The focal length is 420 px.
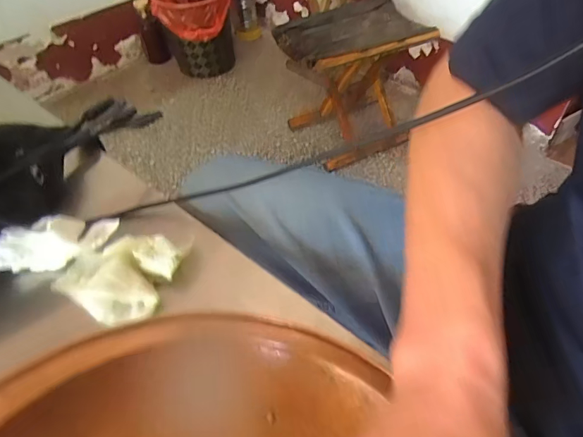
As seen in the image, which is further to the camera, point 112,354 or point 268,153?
point 268,153

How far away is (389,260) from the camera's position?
15.63 inches

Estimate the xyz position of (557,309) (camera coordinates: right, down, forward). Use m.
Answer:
(0.178, 0.061, 0.271)

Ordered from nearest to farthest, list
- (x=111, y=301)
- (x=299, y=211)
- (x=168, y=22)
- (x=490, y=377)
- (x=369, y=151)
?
(x=490, y=377), (x=111, y=301), (x=299, y=211), (x=369, y=151), (x=168, y=22)

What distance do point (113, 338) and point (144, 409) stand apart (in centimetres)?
4.4

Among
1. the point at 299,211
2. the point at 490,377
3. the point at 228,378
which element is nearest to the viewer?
the point at 490,377

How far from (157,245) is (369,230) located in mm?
190

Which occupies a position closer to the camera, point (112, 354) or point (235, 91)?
point (112, 354)

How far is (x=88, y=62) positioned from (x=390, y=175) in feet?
3.553

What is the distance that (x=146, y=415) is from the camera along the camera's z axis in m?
0.249

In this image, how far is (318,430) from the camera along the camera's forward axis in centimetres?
27.3

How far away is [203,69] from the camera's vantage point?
1.398 meters

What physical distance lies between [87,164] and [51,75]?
1.167 m

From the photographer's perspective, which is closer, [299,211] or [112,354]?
[112,354]

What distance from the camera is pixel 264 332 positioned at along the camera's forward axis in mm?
290

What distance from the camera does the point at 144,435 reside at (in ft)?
0.802

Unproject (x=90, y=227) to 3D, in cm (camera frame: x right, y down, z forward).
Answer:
(-18.1, 0.8, 39.7)

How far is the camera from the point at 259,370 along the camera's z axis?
0.920ft

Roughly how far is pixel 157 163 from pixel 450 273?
1.058 meters

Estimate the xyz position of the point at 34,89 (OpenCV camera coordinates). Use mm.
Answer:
(-809, -408, 1385)

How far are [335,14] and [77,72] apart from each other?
3.015 ft

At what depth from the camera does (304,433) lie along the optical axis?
0.272m

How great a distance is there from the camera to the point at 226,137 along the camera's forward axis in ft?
3.998
